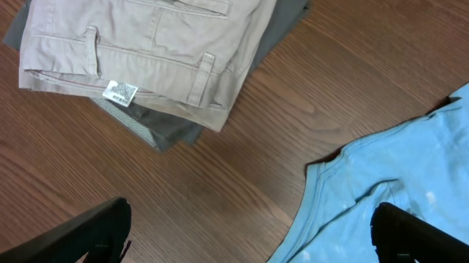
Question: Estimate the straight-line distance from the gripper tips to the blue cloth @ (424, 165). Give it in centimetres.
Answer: 29.8 centimeters

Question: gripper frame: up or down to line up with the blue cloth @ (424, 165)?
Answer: down

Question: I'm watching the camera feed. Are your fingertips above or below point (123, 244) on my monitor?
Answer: above

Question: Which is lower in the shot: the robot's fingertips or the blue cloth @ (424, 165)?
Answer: the robot's fingertips

